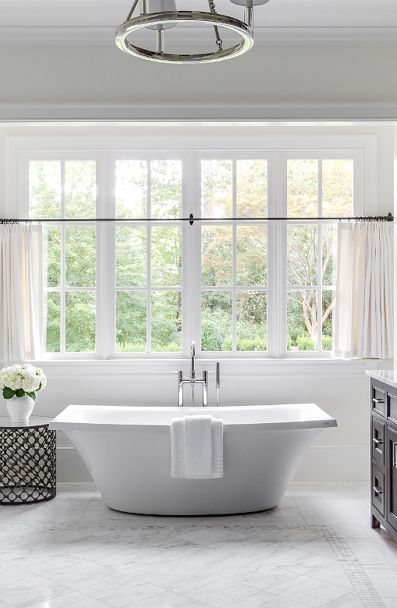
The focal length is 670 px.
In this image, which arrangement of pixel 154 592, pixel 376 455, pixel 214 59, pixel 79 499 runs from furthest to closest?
pixel 79 499 > pixel 376 455 > pixel 154 592 > pixel 214 59

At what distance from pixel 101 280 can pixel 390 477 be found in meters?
2.68

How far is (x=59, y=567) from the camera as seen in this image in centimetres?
332

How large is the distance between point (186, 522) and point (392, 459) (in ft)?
4.32

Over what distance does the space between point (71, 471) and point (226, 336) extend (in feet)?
5.01

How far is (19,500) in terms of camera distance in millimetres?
4362

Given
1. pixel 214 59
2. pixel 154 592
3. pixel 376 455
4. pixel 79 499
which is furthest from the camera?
pixel 79 499

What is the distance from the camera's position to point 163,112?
4055mm

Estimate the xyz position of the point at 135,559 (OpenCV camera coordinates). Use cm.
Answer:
(-32, 129, 341)

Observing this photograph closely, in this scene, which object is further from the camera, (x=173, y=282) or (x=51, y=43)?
(x=173, y=282)

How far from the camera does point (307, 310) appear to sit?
17.0 ft

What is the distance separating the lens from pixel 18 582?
3138 mm

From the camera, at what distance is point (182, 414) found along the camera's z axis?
4647mm

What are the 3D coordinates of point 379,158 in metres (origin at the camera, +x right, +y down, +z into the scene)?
(1.37, -1.11, 5.09)

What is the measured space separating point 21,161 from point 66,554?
2.99 metres

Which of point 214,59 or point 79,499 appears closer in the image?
point 214,59

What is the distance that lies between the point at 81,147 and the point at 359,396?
2823 millimetres

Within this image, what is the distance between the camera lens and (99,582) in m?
3.11

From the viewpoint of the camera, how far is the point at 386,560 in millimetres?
3368

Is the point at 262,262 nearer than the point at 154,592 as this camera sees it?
No

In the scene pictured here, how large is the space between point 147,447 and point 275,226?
6.86 feet

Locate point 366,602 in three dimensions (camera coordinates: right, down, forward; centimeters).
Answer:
(72, 128, 288)

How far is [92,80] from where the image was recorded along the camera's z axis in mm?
4066
